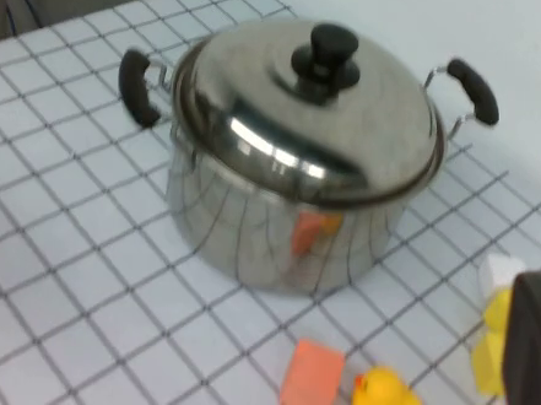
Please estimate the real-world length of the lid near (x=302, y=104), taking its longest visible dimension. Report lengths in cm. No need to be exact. about 20 cm
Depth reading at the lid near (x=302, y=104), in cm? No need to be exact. about 56 cm
